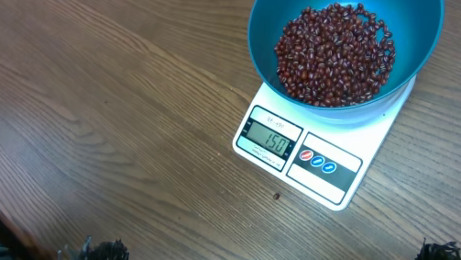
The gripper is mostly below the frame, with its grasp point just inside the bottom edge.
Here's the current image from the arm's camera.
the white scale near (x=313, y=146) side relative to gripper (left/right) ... right
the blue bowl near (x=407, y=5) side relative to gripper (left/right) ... right
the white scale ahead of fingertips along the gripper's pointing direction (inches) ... 9
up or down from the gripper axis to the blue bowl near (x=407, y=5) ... up
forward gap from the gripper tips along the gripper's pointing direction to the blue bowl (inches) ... 10
